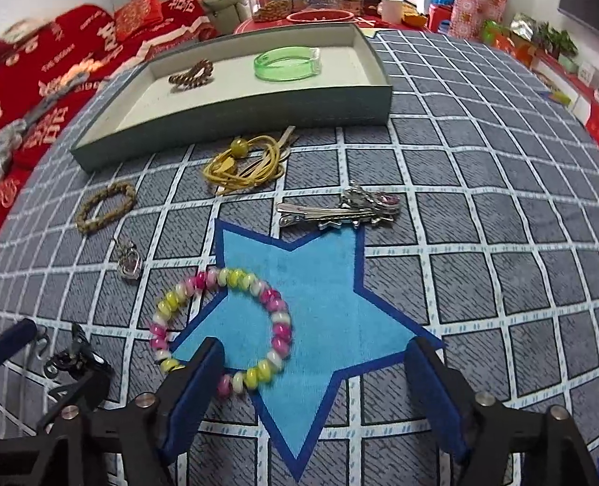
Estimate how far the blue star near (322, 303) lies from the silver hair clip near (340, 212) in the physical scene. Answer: 0.050 m.
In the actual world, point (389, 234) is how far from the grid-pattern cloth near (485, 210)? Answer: 0.068 m.
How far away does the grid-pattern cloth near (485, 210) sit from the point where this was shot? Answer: 0.149 m.
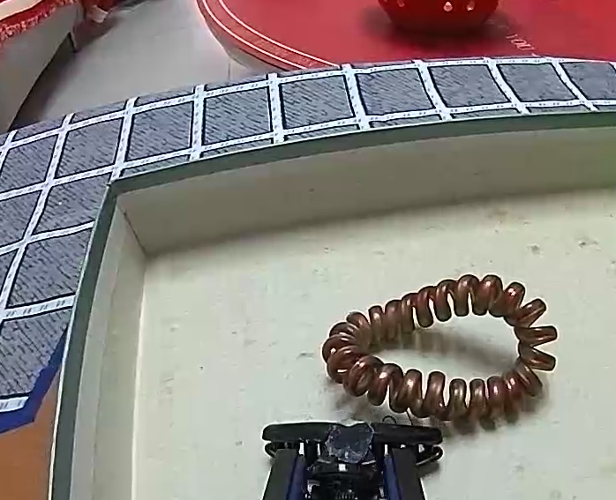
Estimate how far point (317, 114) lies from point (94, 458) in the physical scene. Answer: 0.187 m.
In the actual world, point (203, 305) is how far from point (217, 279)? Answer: 0.011 m.
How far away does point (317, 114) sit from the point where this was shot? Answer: 0.256 m.
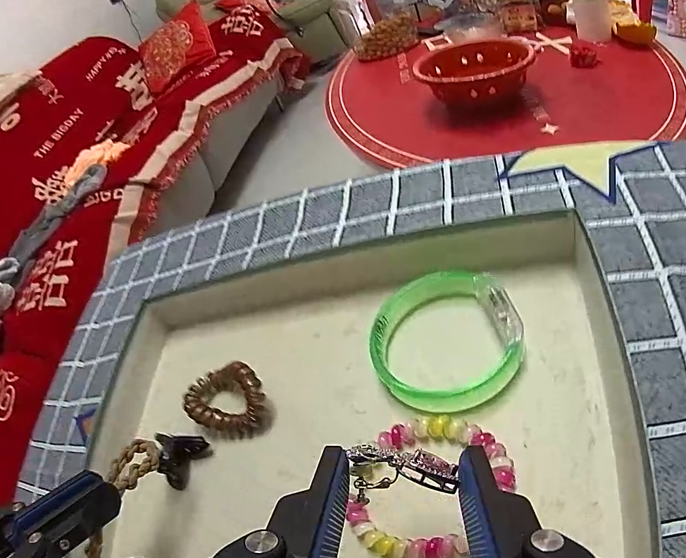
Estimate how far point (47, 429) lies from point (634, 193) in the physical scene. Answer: 0.504 m.
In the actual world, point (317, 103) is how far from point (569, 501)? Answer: 2.115 m.
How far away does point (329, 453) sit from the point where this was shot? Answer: 0.110 m.
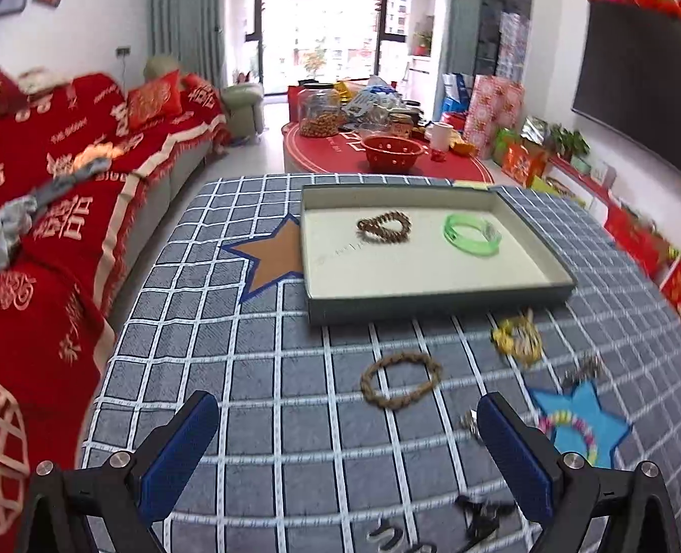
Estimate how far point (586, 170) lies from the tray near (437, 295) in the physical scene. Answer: 2.321 m.
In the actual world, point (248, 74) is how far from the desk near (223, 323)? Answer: 4.563 m.
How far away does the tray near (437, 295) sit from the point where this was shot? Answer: 0.244 m.
